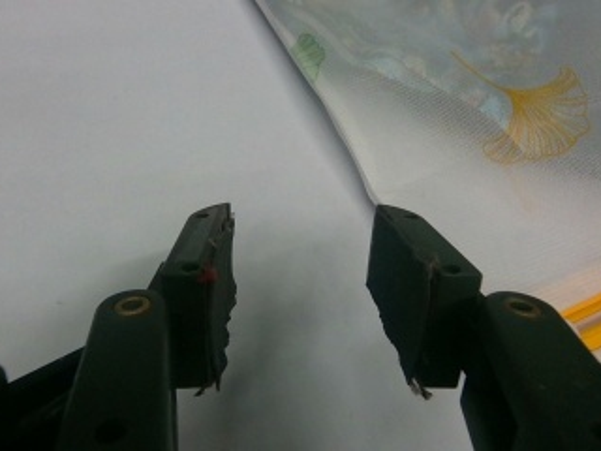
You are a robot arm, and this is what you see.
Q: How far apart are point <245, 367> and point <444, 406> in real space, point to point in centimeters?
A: roughly 6.1 cm
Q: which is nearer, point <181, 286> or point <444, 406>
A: I'd say point <181, 286>.
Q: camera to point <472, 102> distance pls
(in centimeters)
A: Maybe 18.4 cm.
